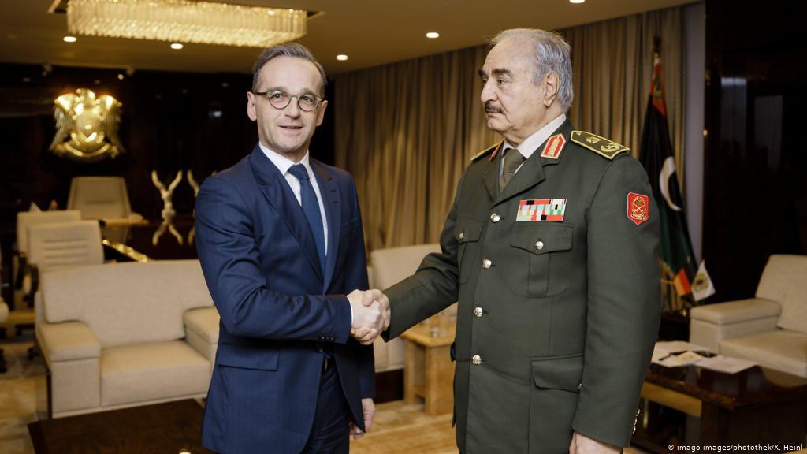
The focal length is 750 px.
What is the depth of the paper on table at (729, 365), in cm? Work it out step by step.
Edges: (694, 364), (757, 364)
True size ≈ 32.3 cm
Apparent size = 757 - 694 = 63 px
Depth = focal length * true size / apparent size = 750 * 32.3 / 63 = 384.5 cm
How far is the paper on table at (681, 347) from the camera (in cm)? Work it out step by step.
Edges: (655, 348), (707, 348)
True size ≈ 29.2 cm
Apparent size = 707 - 655 = 52 px
Depth = focal length * true size / apparent size = 750 * 29.2 / 52 = 421.2 cm
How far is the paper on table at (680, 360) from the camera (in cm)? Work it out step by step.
Edges: (657, 364), (702, 355)
True size ≈ 24.2 cm
Apparent size = sqrt((702 - 657)^2 + (364 - 355)^2) = 46 px
Depth = focal length * true size / apparent size = 750 * 24.2 / 46 = 394.6 cm
